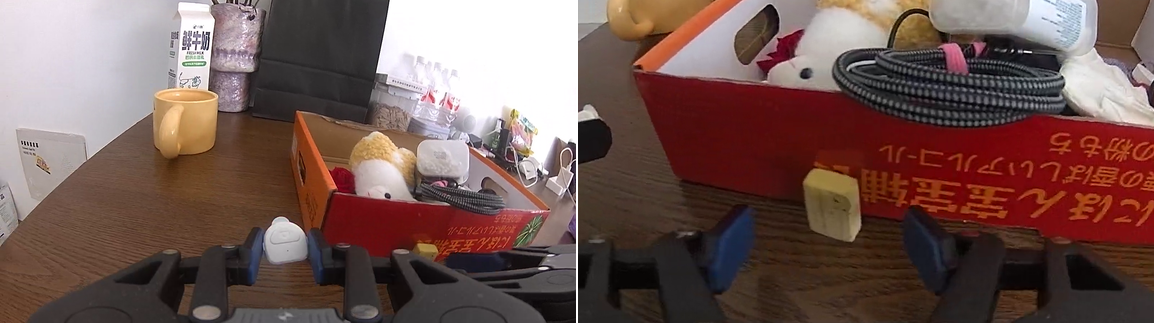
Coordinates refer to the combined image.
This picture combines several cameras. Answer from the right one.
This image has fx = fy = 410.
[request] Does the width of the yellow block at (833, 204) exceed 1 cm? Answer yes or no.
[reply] Yes
